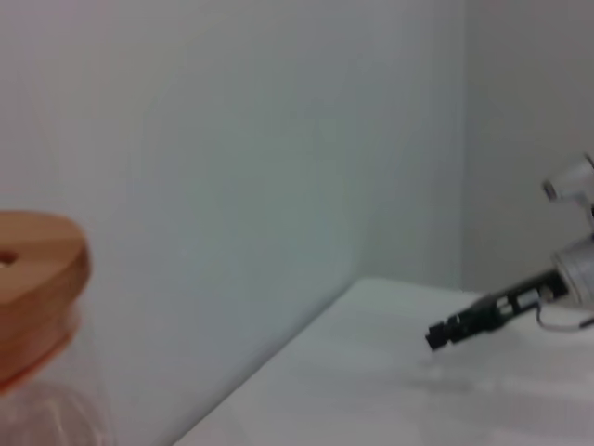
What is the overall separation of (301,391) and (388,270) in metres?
0.399

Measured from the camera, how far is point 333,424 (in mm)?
592

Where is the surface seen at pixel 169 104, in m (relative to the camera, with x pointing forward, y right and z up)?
(0.536, -0.115, 0.114)

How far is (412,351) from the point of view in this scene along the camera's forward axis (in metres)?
0.711

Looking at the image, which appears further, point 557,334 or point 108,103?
point 557,334

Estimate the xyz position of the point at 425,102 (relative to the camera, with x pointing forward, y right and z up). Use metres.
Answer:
(1.059, 0.251, 0.229)

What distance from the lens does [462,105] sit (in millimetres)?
1170

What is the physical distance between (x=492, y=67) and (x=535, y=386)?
2.241 ft

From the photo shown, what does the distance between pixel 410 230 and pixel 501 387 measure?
1.508 feet

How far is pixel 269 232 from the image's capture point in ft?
2.275

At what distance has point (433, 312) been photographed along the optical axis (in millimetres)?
801

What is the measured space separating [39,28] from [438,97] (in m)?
0.839

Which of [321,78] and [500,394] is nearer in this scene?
[500,394]

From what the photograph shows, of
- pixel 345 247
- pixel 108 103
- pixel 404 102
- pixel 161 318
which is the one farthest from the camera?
pixel 404 102

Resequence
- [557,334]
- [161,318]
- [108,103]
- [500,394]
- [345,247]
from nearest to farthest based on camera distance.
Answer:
[108,103] → [161,318] → [500,394] → [557,334] → [345,247]

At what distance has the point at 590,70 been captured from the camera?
101.1 cm

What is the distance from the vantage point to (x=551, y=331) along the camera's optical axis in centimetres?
73.5

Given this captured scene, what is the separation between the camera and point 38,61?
1.401 ft

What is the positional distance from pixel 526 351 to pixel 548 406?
10.7cm

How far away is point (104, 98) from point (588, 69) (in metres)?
0.887

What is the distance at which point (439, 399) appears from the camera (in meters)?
0.619

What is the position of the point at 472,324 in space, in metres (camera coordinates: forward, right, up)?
(0.608, 0.194, -0.106)

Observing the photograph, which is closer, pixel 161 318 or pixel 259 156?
pixel 161 318
